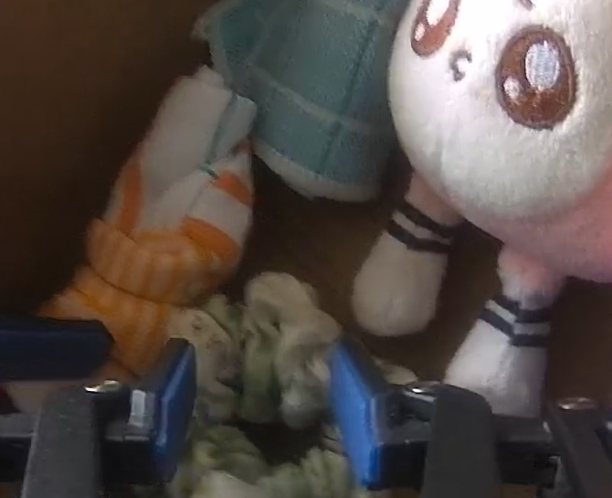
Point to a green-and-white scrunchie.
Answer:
(277, 423)

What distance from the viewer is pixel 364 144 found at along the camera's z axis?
0.709ft

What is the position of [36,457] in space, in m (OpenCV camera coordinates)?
(-0.032, 0.026, 0.076)

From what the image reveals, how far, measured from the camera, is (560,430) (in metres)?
0.086

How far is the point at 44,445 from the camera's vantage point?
0.260ft

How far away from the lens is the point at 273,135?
0.726 feet

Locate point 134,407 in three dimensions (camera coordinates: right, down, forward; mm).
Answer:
(-26, 24, 100)

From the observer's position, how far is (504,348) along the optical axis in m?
0.187

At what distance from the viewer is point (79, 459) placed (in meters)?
0.076

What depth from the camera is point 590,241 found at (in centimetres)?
16.1

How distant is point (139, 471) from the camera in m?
0.096
